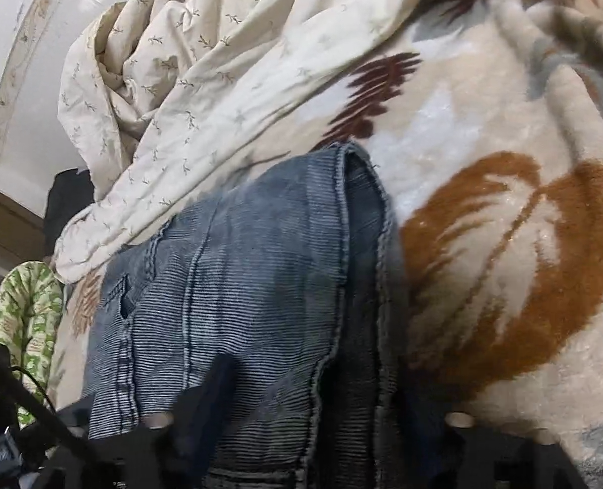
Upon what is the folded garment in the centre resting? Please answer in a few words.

On a leaf-patterned blanket.

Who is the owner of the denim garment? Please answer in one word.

Unknown

What depth would a depth sensor at the camera report for the surface at <451, 232>? A rough figure will do. Tell me briefly.

Approximately 13 cm.

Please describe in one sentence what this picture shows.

A folded dark denim garment lies on a beige blanket with a brown leaf pattern, with a cream printed fabric bunched behind it and parts of a gripper visible at the bottom edge.

what's the real distance the pants located at <256, 288> to the surface at <507, 191>
A rough figure will do. Tell me briefly.

Around 12 cm.

